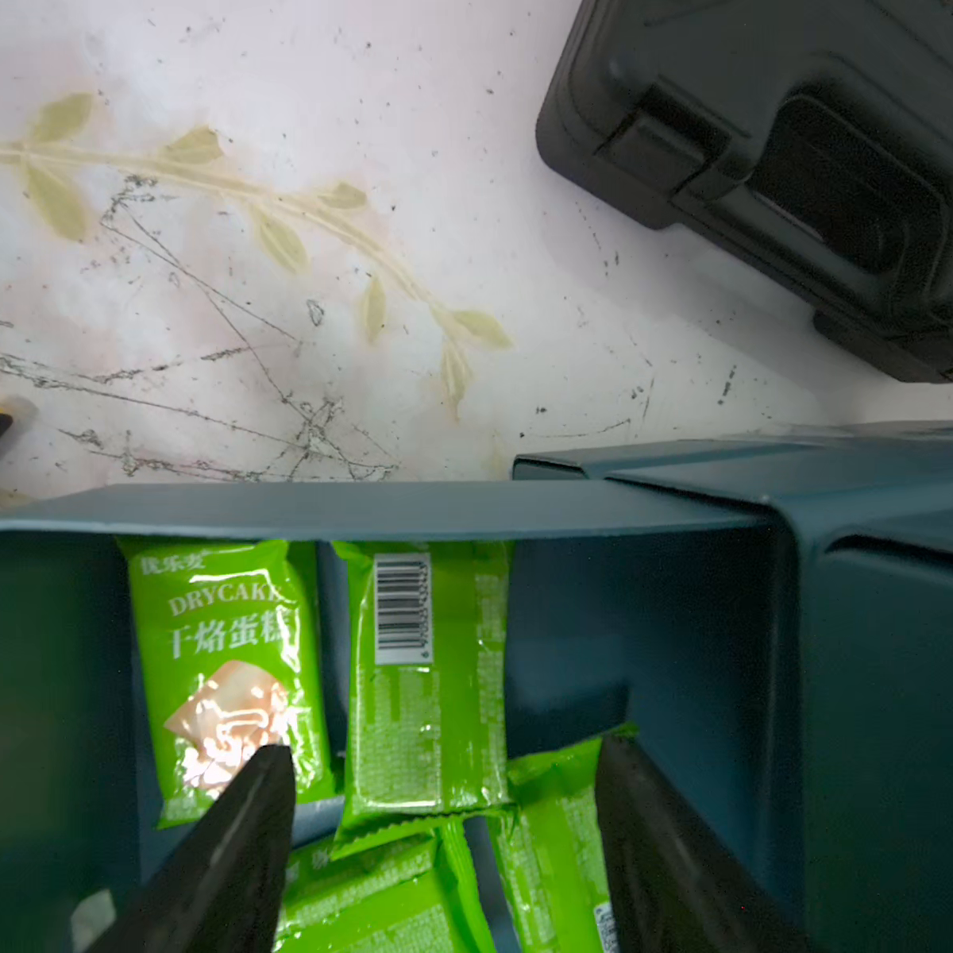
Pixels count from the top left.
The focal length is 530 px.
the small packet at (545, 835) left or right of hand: right
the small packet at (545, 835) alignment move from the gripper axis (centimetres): right by 2.8, down by 6.3
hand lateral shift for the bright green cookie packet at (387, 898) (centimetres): left by 1.5
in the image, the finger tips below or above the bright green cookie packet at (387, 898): above
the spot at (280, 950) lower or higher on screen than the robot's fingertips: lower
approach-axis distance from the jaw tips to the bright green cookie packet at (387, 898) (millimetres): 17
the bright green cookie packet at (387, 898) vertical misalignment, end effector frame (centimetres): down by 7.2
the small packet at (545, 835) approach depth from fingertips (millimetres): 28
